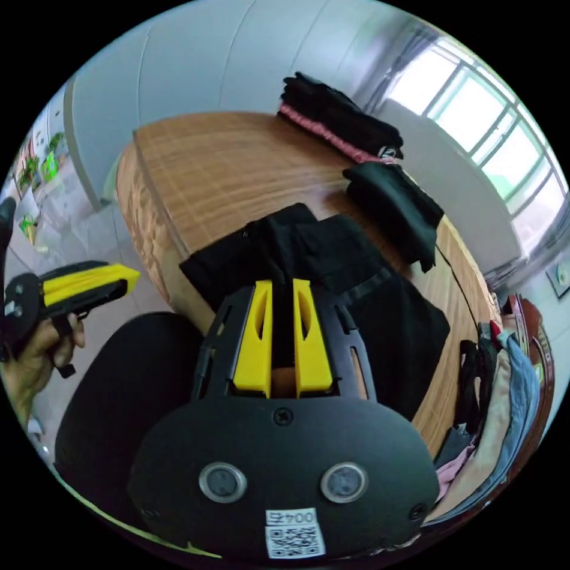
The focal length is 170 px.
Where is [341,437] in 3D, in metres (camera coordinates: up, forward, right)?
(-0.046, 0.036, 0.017)

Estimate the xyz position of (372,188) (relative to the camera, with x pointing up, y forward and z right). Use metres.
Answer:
(0.171, 0.244, 0.152)

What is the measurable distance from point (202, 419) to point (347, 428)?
0.154 feet

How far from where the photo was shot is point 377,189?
0.24 meters

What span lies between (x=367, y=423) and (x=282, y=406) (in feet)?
0.10

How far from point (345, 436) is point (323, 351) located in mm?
38

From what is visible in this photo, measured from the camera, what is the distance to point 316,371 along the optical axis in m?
0.06

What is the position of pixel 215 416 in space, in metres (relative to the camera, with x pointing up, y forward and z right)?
(-0.043, 0.042, -0.023)

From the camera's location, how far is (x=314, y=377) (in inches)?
2.38

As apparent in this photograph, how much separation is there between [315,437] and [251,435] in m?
0.02

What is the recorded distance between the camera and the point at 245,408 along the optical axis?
0.148ft

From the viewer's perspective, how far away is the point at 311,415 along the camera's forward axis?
0.04 m

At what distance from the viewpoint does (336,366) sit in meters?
0.06

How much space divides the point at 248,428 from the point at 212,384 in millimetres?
25

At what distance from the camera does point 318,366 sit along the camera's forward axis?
0.06 metres

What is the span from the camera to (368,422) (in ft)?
0.13

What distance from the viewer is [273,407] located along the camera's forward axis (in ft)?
0.15
